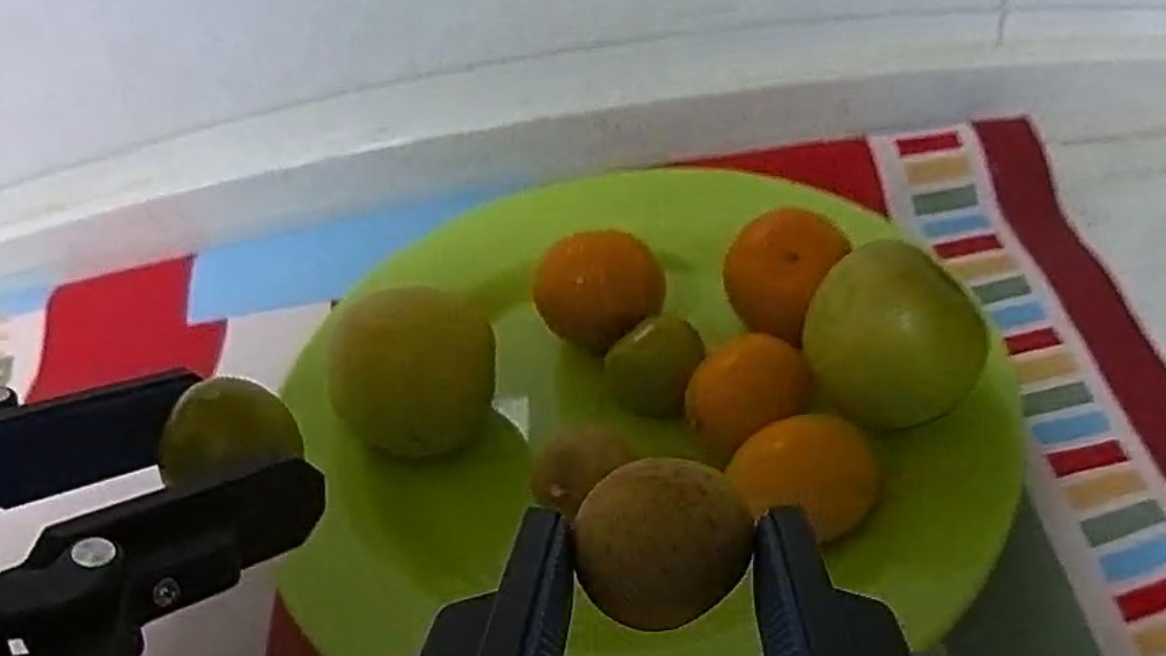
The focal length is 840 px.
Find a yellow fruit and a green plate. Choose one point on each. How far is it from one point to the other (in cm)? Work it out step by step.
Yellow fruit: at (661, 531), depth ≈ 11.3 cm
Green plate: at (413, 537), depth ≈ 21.4 cm
Difference across the image ≈ 7.5 cm
Depth difference = 21.4 − 11.3 = 10.1 cm
Total distance = √(difference across the image² + depth difference²) = √(7.5² + 10.1²) = 12.6 cm
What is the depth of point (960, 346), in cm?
19.8
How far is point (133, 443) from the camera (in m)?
0.140
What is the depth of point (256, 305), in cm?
30.5
